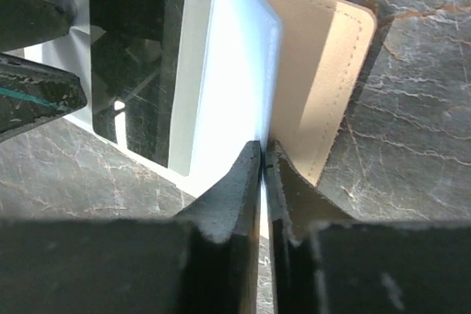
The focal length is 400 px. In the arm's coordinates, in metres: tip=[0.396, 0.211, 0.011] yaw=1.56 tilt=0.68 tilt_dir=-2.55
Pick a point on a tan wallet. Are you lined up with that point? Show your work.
Tan wallet: at (328, 24)
Where the gripper would land if lowered vertically: (271, 140)
Gap right in the picture ≈ 0.022 m
Gap up in the picture ≈ 0.047 m
Picture right, in the arm's axes = (cos(yaw), sin(yaw)) = (cos(1.56), sin(1.56)) = (0.011, 1.000)
Picture up, in the arm's axes = (-sin(yaw), cos(yaw)) = (-1.000, 0.011)
Move = gap right × picture right + gap up × picture up = 0.022 × (0.011, 1.000) + 0.047 × (-1.000, 0.011) = (-0.047, 0.023) m
Goal = tip + move = (0.396, 0.211) + (-0.047, 0.023) = (0.349, 0.234) m
Distance to move = √((-0.047)² + 0.023²) = 0.052 m
Lined up (within 0.02 m)? 0.052 ≥ 0.02, so no
